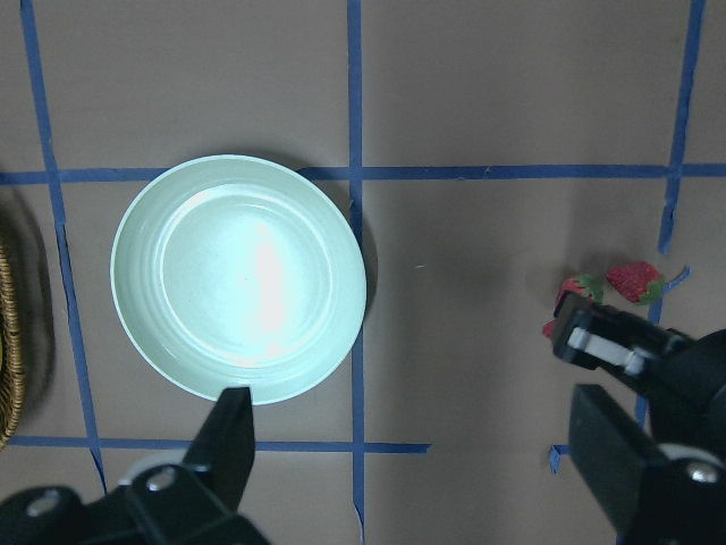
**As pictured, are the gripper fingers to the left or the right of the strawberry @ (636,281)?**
left

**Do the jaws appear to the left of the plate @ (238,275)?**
nope

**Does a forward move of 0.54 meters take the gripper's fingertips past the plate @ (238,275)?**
yep

